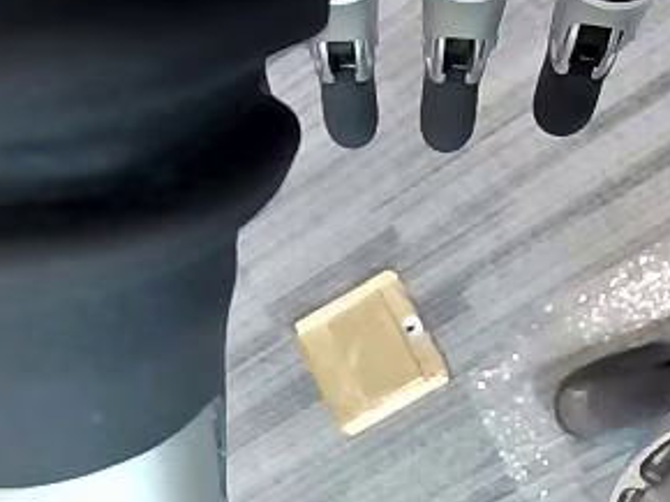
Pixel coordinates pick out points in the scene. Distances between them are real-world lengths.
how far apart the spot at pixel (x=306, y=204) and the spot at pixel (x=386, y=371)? 16.9 cm
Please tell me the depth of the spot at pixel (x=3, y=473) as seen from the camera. 5.9 cm
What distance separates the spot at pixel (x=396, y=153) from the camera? 62.8 cm
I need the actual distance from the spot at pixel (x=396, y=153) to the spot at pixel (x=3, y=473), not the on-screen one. 58.4 cm
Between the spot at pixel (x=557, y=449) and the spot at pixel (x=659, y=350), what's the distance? 12.0 cm
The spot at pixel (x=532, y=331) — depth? 58.1 cm
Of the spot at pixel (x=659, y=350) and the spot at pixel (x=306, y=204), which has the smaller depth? The spot at pixel (x=659, y=350)
